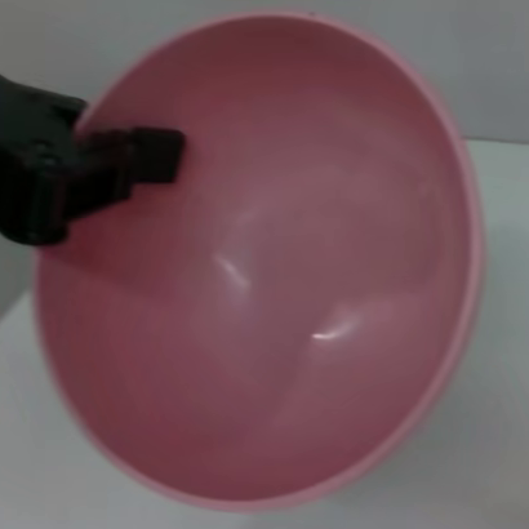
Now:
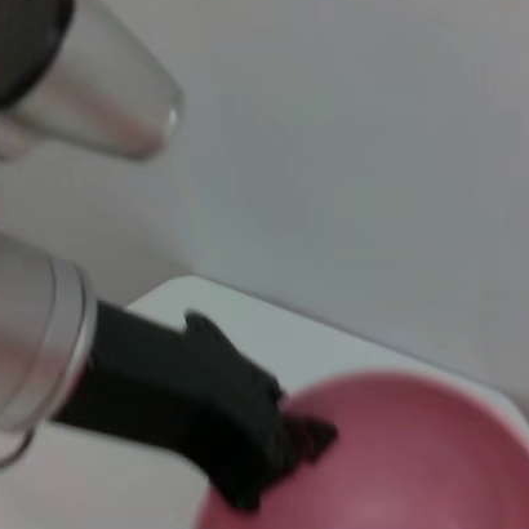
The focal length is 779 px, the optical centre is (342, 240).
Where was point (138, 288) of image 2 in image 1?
hidden
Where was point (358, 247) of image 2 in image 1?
[339, 13]
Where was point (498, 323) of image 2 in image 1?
out of view
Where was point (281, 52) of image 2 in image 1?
out of view
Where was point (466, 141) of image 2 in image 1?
out of view
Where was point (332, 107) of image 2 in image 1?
out of view
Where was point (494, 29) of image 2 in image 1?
out of view
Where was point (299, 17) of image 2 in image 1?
out of view
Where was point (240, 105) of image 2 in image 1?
out of view
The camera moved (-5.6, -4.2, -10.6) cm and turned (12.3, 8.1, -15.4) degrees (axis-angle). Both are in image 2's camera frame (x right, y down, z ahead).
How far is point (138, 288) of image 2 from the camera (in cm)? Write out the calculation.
Match in image 1: hidden, so can't triangulate
Estimated depth ≈ 79.4 cm
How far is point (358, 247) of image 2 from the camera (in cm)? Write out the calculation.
Match in image 1: (339, 13)
Lens distortion: small
Without the rotation = (339, 13) rotated by (-12.3, -8.1, 15.4) degrees = (268, 176)
Parallax in x = 268 − 358 = -90 px
Pixels from centre = 268 − 342 = -74 px
Depth = (focal length × move right − pixels from centre × move ahead) ÷ parallax = (779 × (-5.6) − (-74) × (-10.6)) ÷ (-90) = (-4362.4 − 784.4) ÷ (-90) = -5146.8 ÷ (-90) = 57.2 cm
